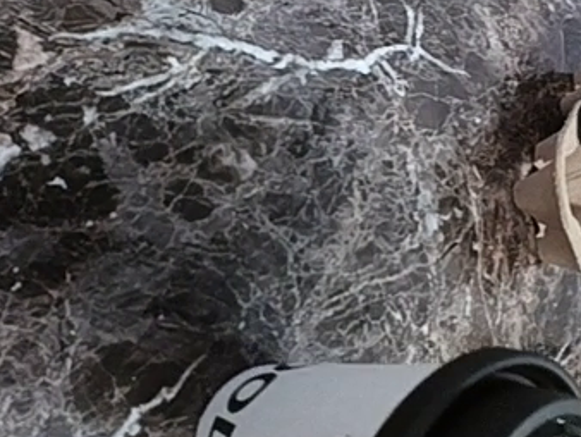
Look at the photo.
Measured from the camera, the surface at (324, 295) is 24.0 cm away.
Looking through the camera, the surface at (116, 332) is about 18.5 cm away.
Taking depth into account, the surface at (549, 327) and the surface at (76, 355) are 29.6 cm apart.
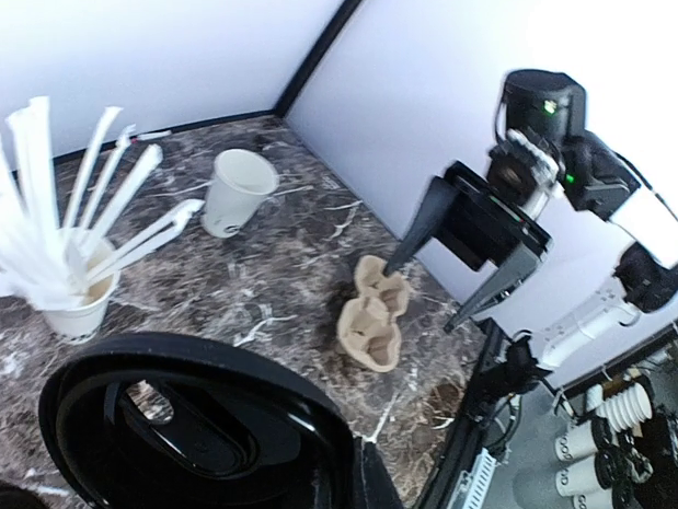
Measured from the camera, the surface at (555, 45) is 56.1 cm away.
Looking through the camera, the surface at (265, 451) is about 9.6 cm away.
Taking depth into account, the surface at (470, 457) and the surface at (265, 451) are 58.3 cm apart.
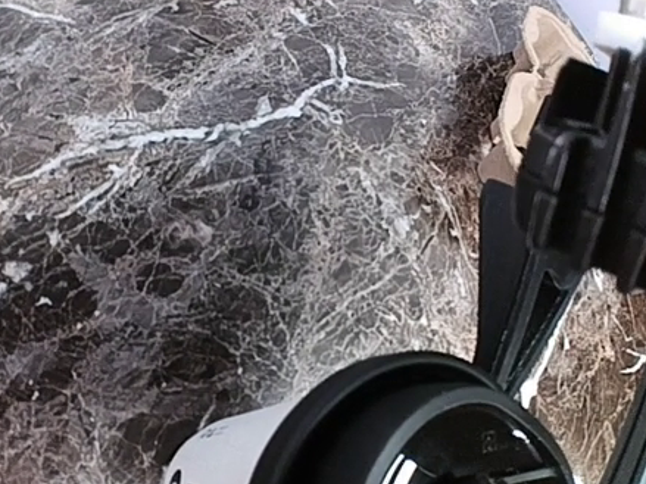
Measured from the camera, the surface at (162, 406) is 18.3 cm away.
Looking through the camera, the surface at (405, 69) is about 31.1 cm away.
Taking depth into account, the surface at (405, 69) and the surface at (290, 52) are 8.4 cm apart.
